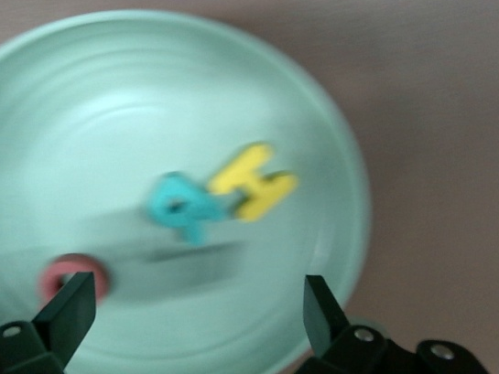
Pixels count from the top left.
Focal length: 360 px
What does the arm have to do, in the gripper's frame, to bring its fingertips to the mint green plate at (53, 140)?
The fingertips need to go 6.8 cm left, 7.0 cm up and 0.6 cm forward.
